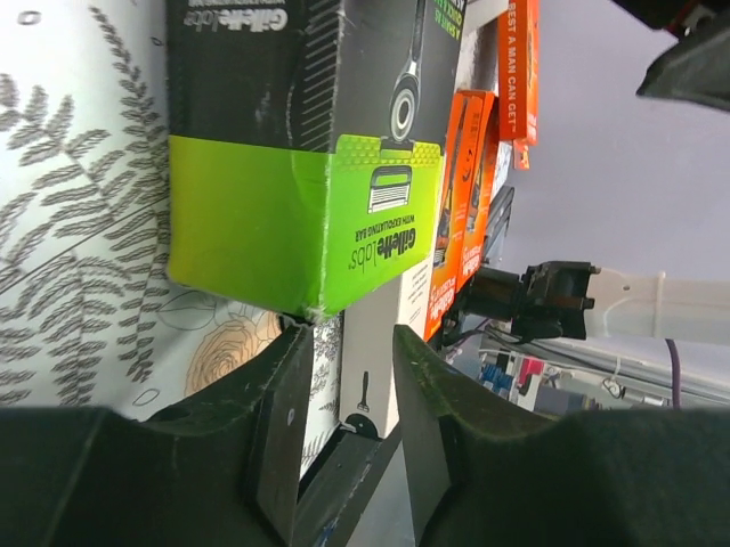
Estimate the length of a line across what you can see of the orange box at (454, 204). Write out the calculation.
Physical size ≈ 19.0 cm
Endpoints: (437, 329), (470, 93)
Size in the image = √((470 − 437)² + (329 − 93)²) = 238 px
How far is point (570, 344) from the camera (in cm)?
81.6
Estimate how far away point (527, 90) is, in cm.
38.1
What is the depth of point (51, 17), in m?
0.09
